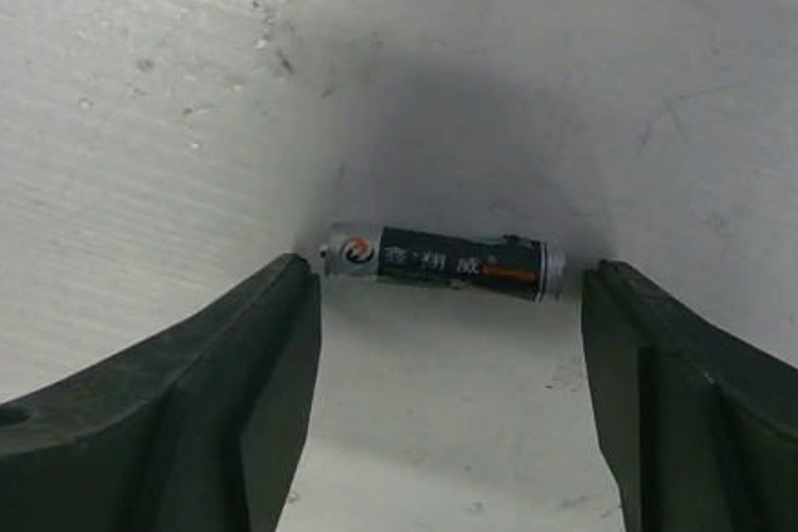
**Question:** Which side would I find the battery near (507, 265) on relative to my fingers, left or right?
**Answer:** Right

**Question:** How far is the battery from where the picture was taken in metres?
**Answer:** 0.143 m

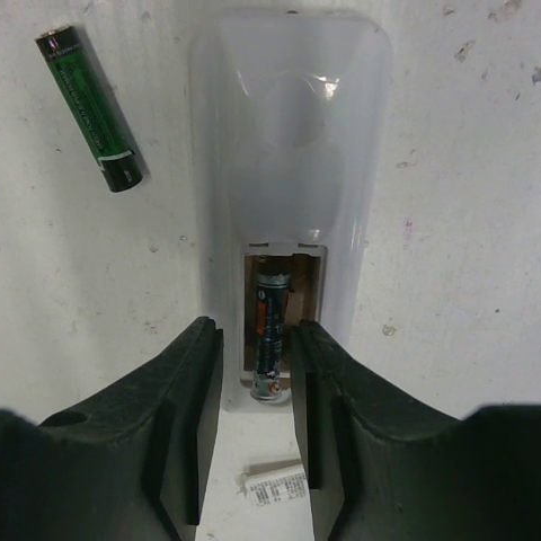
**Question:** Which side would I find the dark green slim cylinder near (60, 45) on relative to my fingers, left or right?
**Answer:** Left

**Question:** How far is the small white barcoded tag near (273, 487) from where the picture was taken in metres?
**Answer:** 0.225 m

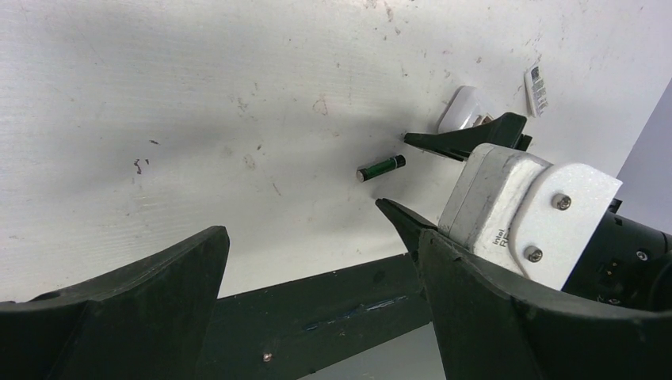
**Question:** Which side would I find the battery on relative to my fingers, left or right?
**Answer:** Right

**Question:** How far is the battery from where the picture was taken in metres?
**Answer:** 0.267 m

